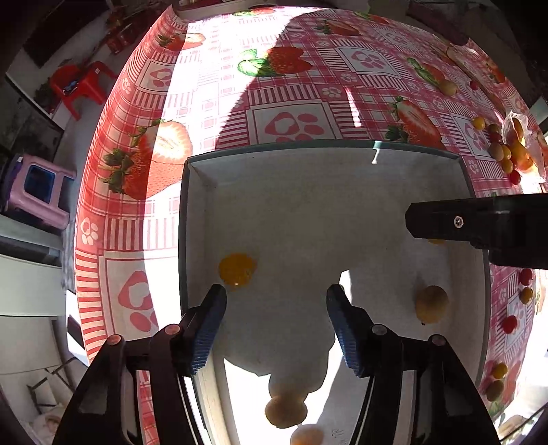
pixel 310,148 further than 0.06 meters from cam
yes
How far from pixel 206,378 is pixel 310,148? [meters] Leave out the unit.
0.155
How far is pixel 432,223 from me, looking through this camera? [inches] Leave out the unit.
3.4
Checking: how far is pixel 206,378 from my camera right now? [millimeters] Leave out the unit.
102
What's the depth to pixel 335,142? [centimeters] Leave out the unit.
12.0
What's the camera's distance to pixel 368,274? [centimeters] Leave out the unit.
13.1
